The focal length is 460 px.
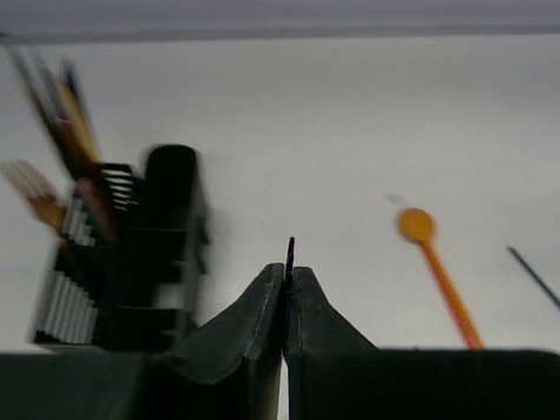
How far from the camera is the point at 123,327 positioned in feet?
1.189

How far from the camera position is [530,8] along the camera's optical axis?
64.4 cm

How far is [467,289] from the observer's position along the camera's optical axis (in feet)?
1.574

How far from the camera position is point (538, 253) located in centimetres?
49.9

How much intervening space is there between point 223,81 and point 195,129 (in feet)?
0.279

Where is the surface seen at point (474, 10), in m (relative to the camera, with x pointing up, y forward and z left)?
(0.283, 0.641, -0.275)

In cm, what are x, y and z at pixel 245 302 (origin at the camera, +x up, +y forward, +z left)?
(-2.2, 10.8, 0.8)

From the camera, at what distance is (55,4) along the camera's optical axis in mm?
604

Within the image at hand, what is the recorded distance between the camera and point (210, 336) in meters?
0.088

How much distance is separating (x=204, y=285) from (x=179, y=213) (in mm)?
81

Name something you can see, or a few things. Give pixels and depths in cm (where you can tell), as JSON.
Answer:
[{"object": "thin dark purple utensil", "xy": [289, 251]}, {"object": "caddy", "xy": [122, 273], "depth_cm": 37.6}]

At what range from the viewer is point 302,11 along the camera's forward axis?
0.632m

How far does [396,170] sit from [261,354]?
498mm

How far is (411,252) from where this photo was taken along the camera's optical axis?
500 millimetres

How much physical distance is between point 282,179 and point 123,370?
51.3 cm

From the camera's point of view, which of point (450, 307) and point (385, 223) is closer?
point (450, 307)

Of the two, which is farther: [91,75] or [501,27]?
[501,27]

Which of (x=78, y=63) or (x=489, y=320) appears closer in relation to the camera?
(x=489, y=320)
